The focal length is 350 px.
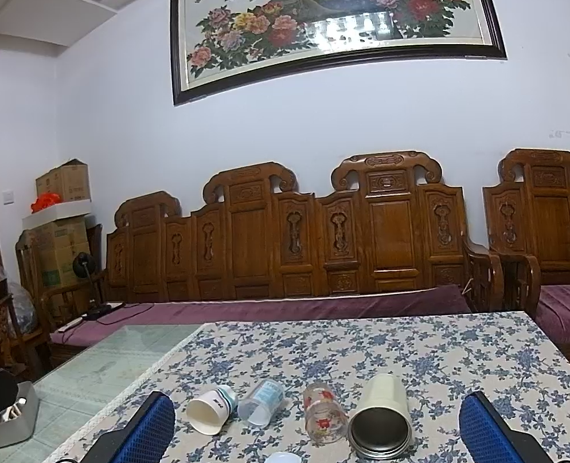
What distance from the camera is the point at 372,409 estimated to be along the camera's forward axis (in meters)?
0.427

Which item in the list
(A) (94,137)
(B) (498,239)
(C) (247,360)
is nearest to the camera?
(C) (247,360)

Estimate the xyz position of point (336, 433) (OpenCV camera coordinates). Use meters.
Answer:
(0.078, 0.312, 0.480)

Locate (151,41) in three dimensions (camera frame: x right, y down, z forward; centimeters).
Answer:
(-89.6, -130.0, 199.5)

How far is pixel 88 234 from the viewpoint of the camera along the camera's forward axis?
7.343 feet

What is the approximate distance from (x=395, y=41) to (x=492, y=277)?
127.6 centimetres

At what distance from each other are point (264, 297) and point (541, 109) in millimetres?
1721

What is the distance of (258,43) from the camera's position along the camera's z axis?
1767 mm

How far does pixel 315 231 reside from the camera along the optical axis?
5.619 feet

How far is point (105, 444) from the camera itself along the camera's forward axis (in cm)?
7.6

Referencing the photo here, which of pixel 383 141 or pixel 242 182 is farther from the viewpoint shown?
pixel 242 182

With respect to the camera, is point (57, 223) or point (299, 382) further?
point (57, 223)

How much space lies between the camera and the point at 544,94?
4.357 ft

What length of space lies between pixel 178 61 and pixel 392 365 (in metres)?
2.030

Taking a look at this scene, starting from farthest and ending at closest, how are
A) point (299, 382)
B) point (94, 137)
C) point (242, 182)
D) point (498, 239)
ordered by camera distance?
point (94, 137), point (242, 182), point (498, 239), point (299, 382)

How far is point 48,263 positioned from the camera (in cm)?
185.2

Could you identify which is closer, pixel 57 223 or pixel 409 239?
pixel 409 239

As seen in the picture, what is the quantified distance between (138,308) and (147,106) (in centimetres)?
124.4

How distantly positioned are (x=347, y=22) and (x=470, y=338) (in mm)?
1630

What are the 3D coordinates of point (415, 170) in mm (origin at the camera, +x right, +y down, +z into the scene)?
(605, -306, 1582)

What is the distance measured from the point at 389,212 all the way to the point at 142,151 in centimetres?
153.0

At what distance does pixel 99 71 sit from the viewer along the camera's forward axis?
7.091 feet

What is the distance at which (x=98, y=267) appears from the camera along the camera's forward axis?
2232 mm
